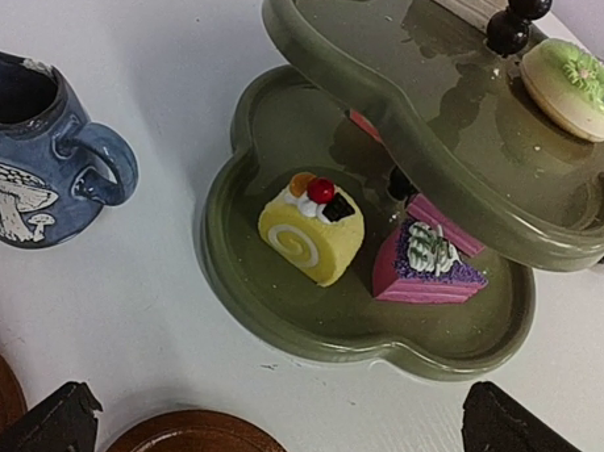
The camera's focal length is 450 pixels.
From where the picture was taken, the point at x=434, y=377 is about 27 centimetres away.
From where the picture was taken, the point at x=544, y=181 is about 18 centimetres away.
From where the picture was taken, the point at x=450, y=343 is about 28 centimetres away.
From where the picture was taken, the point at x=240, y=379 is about 24 centimetres away.
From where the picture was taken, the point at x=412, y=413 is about 25 centimetres away.
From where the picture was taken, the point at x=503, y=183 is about 17 centimetres away.
